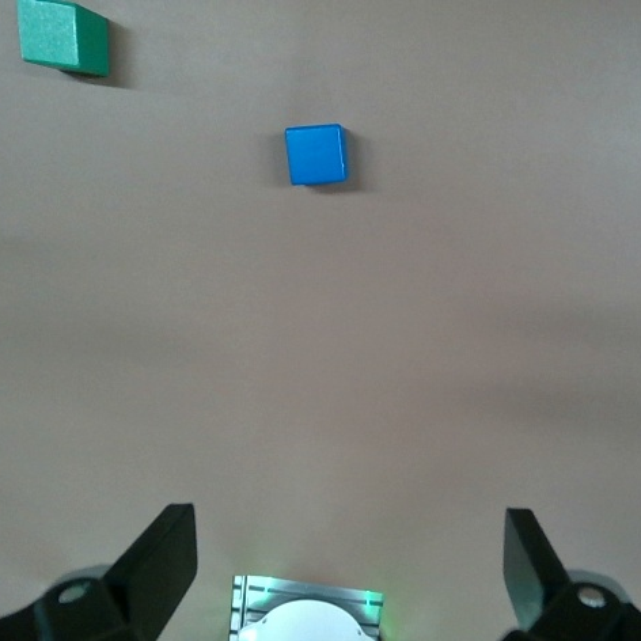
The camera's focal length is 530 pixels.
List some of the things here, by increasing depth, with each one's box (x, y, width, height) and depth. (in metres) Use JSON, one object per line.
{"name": "green block", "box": [18, 0, 92, 76], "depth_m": 0.440}
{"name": "blue cube", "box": [285, 124, 64, 61], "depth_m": 0.470}

